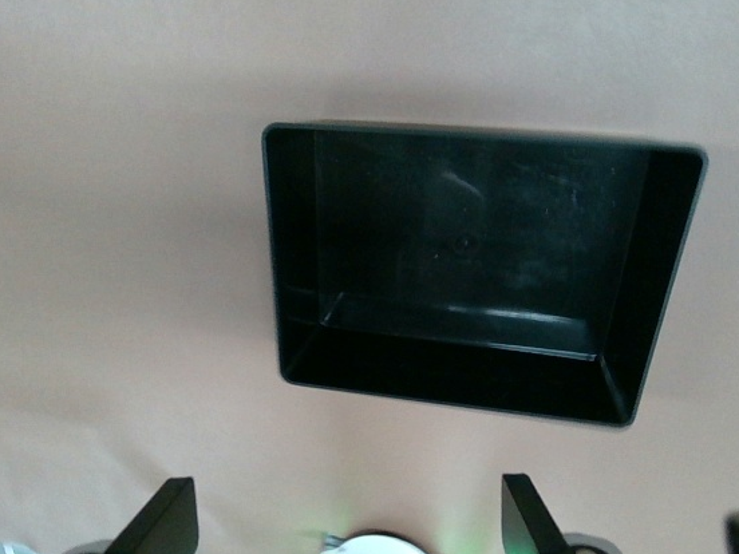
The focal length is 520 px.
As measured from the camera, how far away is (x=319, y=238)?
0.541m

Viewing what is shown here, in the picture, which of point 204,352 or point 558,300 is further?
point 204,352

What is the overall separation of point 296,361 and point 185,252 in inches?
7.38

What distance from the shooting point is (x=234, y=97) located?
0.501 metres

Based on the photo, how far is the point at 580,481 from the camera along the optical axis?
0.588 m

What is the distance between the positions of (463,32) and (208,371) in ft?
1.561

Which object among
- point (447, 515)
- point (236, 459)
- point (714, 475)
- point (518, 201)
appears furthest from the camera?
point (236, 459)

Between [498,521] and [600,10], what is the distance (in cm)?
57.1

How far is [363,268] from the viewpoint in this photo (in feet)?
1.786

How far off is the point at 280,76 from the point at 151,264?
0.265 metres

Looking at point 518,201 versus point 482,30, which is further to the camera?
point 518,201

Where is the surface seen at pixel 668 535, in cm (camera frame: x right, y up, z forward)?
(35.5, -30.7, 58.9)

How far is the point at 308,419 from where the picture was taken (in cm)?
64.2

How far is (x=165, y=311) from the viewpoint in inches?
24.56

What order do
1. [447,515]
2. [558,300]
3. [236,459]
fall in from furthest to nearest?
[236,459], [447,515], [558,300]

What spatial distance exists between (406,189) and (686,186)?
0.770 ft

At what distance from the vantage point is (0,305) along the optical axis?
2.236 ft

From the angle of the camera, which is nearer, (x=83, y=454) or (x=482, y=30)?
(x=482, y=30)

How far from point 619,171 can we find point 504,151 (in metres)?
0.101

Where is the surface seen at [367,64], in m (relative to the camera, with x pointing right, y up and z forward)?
(-0.002, 0.187, 0.463)

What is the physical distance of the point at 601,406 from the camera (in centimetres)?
45.2

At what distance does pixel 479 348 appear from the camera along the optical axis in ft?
1.779

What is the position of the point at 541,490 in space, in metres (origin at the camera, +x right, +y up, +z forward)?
(0.207, -0.257, 0.606)
